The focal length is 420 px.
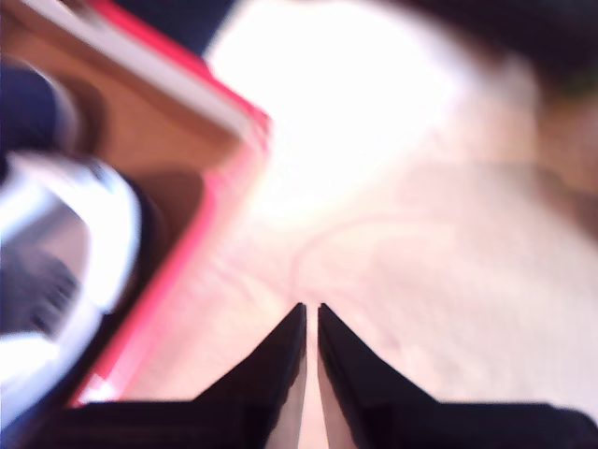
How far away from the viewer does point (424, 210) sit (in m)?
0.285

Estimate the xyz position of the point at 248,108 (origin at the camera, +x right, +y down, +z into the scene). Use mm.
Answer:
(-23, -47, 174)

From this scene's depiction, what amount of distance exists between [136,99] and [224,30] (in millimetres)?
78

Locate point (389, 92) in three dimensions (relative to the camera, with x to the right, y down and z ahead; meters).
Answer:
(0.059, -0.093, 0.298)

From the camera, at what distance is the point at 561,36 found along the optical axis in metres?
0.290

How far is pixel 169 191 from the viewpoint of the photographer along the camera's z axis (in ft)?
0.904

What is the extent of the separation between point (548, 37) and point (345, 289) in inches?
8.79

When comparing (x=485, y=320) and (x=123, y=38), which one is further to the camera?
(x=485, y=320)

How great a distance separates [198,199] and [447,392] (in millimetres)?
199

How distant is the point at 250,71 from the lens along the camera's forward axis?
0.295 m

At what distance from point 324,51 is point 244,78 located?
0.060 meters

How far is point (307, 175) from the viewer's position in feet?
0.935

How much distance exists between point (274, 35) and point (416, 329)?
0.223 m

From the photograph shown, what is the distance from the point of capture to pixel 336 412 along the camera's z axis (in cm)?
9.4

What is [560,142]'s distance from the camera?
0.299m

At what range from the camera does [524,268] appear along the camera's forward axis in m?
0.282

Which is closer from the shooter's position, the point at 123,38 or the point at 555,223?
the point at 123,38

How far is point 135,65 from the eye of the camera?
0.657 ft

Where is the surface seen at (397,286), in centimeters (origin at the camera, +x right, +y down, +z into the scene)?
(6.0, 4.0, 27.6)

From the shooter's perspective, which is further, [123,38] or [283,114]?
[283,114]

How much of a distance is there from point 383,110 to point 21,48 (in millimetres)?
247
